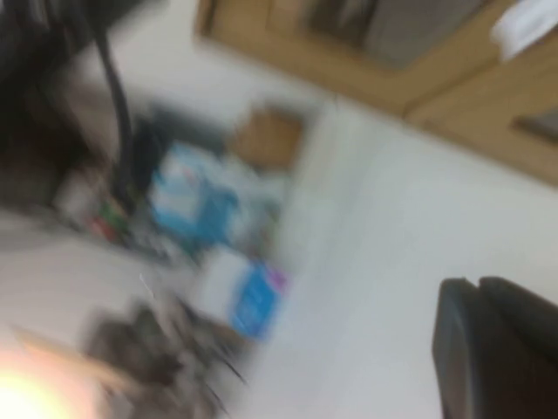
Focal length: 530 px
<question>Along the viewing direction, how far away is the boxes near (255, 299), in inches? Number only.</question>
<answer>38</answer>
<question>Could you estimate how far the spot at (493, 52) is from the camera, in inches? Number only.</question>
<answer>9</answer>
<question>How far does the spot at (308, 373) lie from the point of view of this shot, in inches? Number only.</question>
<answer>30</answer>
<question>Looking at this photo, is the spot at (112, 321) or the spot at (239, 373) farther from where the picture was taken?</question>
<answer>spot at (112, 321)</answer>
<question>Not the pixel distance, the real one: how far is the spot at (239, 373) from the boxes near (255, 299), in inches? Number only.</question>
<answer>7</answer>
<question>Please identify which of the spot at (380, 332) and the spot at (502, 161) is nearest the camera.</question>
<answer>spot at (502, 161)</answer>
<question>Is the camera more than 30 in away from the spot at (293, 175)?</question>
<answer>yes</answer>
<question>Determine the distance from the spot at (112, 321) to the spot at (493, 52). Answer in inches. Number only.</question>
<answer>95</answer>
